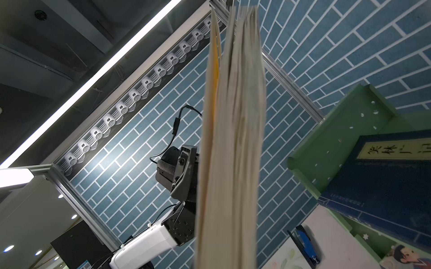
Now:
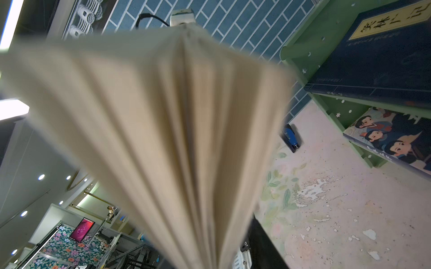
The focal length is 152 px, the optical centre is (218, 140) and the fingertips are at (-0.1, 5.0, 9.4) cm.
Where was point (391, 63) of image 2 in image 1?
[424, 201]
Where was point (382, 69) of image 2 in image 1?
[415, 206]
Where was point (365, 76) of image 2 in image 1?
[395, 209]
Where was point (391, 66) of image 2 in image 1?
[426, 205]
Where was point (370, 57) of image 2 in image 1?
[391, 186]
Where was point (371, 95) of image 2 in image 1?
[416, 241]
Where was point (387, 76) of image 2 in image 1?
[426, 218]
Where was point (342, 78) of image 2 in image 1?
[364, 203]
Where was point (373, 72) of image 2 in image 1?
[403, 206]
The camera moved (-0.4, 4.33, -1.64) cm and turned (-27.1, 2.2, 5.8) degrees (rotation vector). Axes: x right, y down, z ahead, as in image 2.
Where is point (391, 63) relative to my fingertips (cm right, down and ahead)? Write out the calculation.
Match in image 1: (424, 201)
Lens distortion: small, but non-square pixels can throw off triangulation
Depth by eye ≈ 16.8 cm
Right of the camera ≈ 19.0 cm
Down from the camera ≈ -8.0 cm
Offset = (right, down, depth) - fingertips = (19.0, -8.0, 16.8) - (-0.1, 5.0, 9.4) = (19.1, -13.0, 7.4) cm
Between the fingers? no
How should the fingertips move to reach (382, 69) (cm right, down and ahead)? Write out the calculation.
Match in image 1: (415, 206)
Lens distortion: small, but non-square pixels can throw off triangulation
Depth by eye ≈ 17.2 cm
Right of the camera ≈ 18.5 cm
Down from the camera ≈ -7.6 cm
Offset = (right, down, depth) - fingertips = (18.5, -7.6, 17.2) - (-0.1, 5.0, 9.4) = (18.6, -12.6, 7.8) cm
Between the fingers? no
